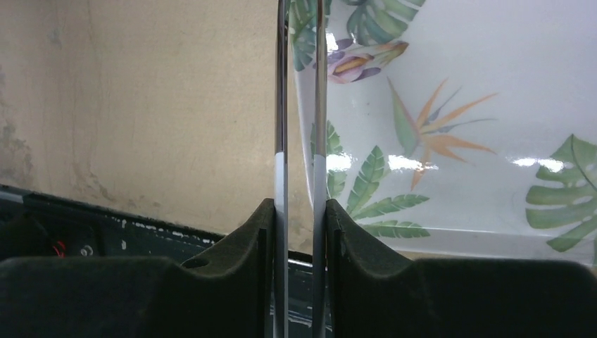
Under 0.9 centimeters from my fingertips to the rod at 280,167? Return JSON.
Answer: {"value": false}
